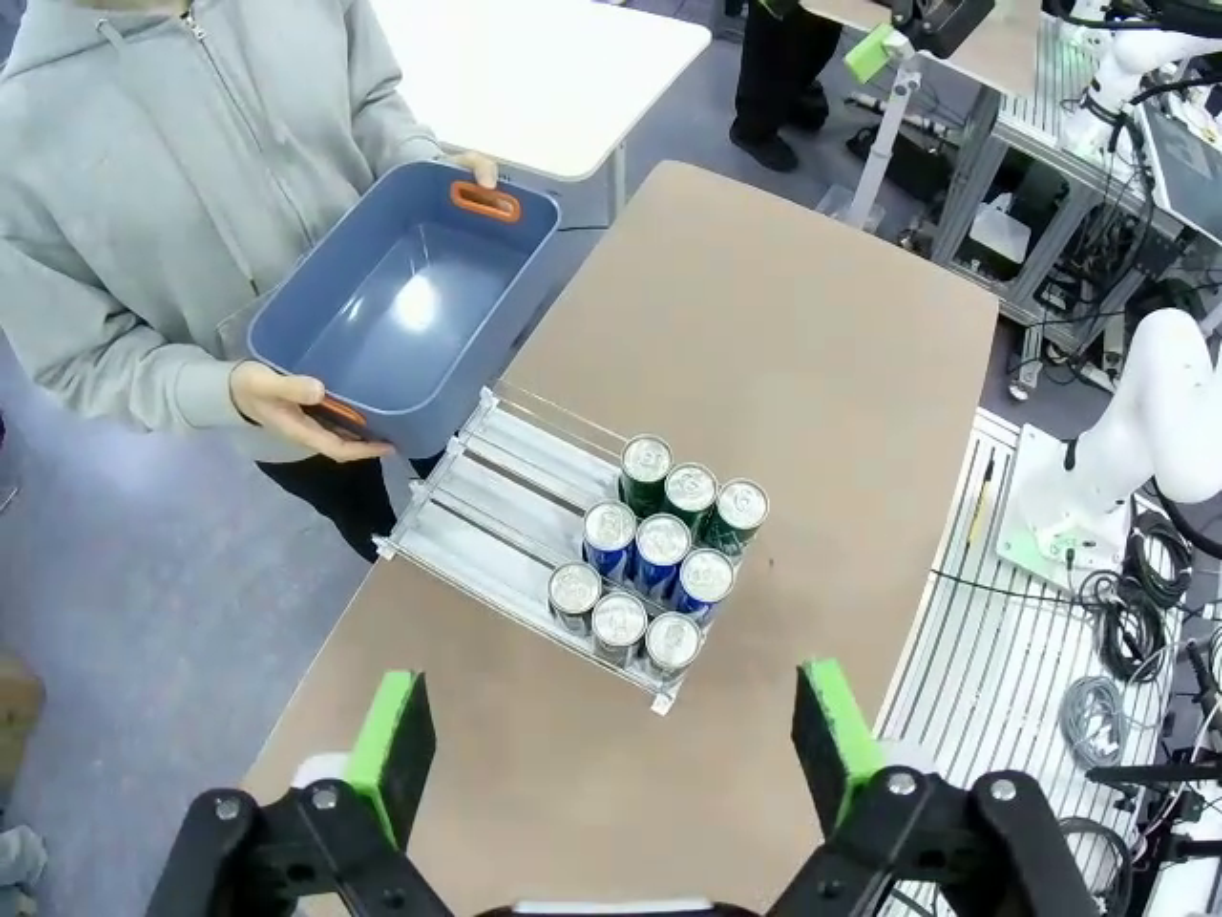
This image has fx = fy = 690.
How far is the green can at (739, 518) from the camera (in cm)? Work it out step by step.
Physical size ≈ 4.6 cm
Edge pixels: (714, 507), (758, 527)
Size in the image = sqrt((758 - 714)^2 + (527 - 507)^2) = 48 px
Depth = focal length * physical size / size in the image = 690 * 4.6 / 48 = 66.1 cm
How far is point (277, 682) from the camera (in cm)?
155.2
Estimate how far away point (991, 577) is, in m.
0.905
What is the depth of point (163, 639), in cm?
158.0
